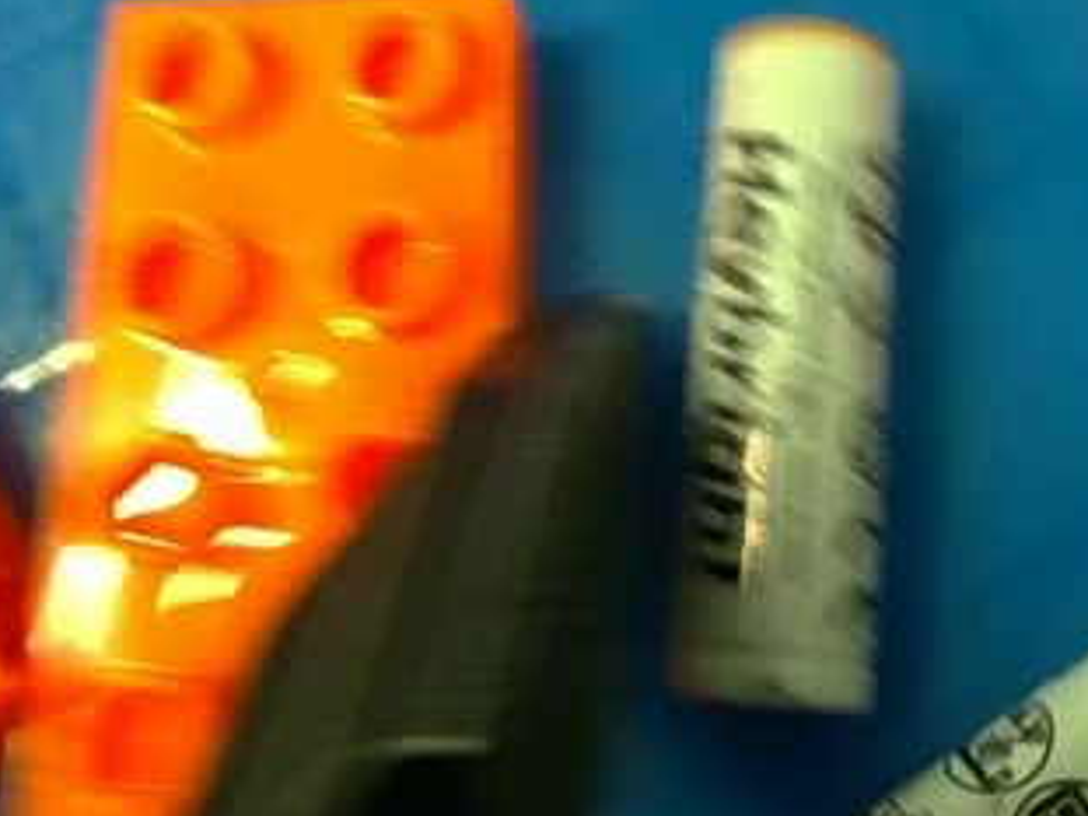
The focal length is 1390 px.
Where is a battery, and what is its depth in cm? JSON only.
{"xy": [788, 362], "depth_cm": 10.0}
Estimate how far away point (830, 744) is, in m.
0.101
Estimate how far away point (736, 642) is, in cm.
9.5
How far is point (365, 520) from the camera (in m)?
0.084
